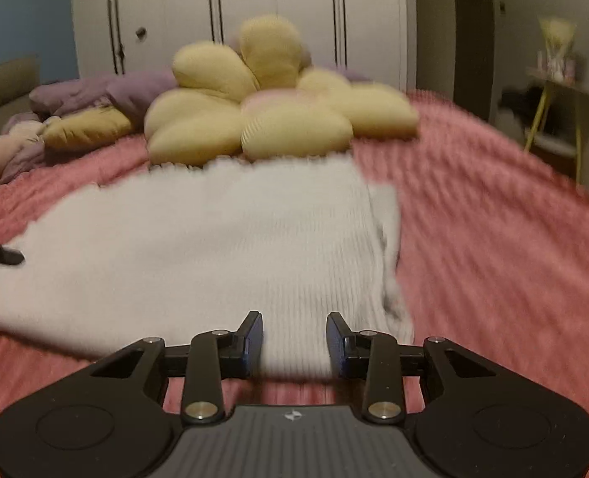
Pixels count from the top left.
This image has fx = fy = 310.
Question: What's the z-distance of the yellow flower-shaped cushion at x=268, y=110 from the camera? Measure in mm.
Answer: around 431 mm

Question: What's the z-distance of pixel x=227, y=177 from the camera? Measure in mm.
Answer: around 352 mm

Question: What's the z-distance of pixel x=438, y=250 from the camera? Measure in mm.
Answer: around 221 mm

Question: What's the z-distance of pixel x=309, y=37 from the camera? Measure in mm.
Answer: around 1717 mm

